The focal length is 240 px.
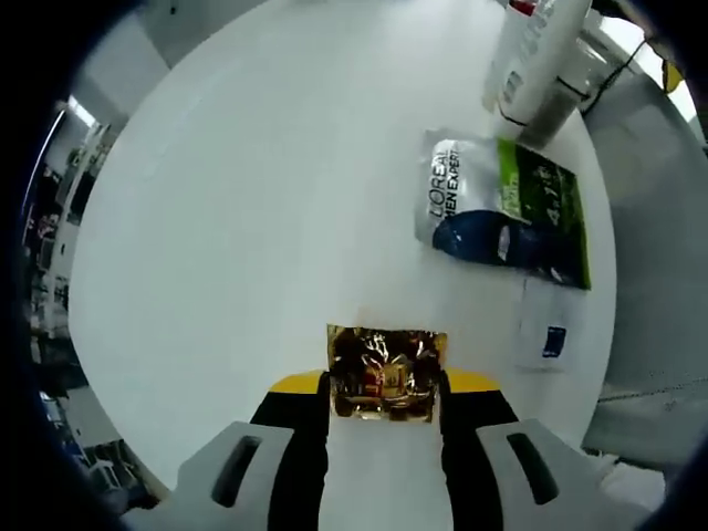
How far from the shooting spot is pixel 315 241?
0.154 meters

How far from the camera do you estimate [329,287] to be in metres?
0.148

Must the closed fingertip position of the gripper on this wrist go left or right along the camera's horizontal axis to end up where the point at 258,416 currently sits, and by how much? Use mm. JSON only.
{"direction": "left", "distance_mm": 39}

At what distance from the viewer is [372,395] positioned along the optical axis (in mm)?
117

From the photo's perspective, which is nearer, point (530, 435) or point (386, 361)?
point (530, 435)

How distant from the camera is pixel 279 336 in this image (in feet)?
0.473

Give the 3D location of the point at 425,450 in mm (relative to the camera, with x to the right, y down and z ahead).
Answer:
(33, 123, 126)

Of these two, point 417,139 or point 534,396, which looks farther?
point 417,139

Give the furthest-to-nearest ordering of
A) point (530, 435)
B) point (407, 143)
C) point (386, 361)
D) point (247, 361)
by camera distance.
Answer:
point (407, 143) → point (247, 361) → point (386, 361) → point (530, 435)

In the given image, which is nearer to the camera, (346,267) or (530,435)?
(530,435)

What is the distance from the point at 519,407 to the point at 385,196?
182 mm

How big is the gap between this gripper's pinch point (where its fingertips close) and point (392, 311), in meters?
0.035

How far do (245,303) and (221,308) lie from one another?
24 millimetres

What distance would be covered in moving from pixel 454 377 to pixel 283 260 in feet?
0.420

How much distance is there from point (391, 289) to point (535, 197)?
0.136 meters

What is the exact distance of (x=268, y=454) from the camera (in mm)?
45

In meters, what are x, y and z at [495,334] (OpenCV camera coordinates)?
(0.078, 0.041, 0.137)

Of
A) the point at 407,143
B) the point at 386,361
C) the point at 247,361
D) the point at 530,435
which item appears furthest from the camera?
the point at 407,143

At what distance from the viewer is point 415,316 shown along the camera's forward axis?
142 mm

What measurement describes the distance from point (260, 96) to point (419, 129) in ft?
0.642

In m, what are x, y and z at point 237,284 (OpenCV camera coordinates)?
(-0.104, 0.009, 0.152)

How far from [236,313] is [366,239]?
0.110m

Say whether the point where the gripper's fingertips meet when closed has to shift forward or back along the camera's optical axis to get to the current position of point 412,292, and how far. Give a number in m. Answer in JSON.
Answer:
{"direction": "forward", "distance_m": 0.021}

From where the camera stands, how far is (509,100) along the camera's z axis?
11.5cm

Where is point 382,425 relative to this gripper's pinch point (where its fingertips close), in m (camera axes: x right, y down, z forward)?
(0.006, 0.050, 0.007)

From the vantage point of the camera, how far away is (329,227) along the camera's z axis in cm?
15.5

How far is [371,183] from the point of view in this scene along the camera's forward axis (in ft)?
0.523
